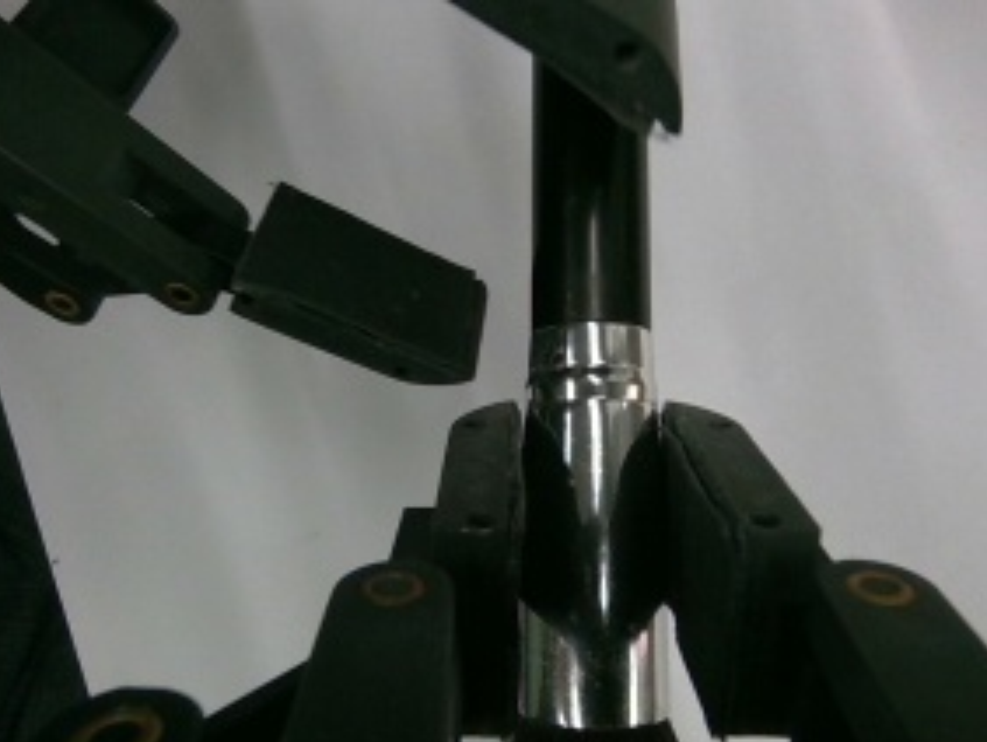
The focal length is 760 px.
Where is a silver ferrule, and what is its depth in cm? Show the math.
Location: (589, 568)
Edges: (595, 323), (595, 726)
Apparent size = 726 - 323 = 403 px
Real size ≈ 4.2 cm
Distance from the camera = focal length × real size / apparent size = 760 × 4.2 / 403 = 7.9 cm
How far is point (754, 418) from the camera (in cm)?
19.6
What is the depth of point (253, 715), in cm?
6.4
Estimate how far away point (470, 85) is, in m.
0.201
